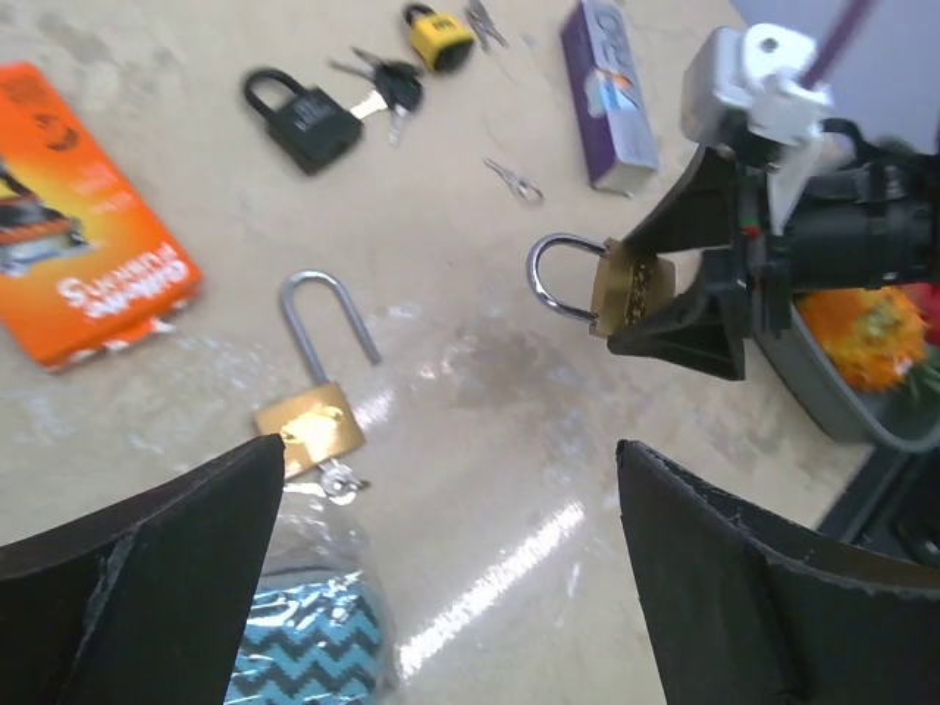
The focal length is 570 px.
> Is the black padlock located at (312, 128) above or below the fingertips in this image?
In the image, the black padlock located at (312, 128) is above the fingertips.
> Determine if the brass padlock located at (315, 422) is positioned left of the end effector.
Yes.
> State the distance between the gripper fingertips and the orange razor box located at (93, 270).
It measures 11.5 inches.
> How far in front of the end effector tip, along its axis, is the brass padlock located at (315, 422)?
Approx. 5.0 inches.
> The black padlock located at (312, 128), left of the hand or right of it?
Left!
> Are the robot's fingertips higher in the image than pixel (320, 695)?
Yes.
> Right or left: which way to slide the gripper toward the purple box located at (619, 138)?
Right, that's it.
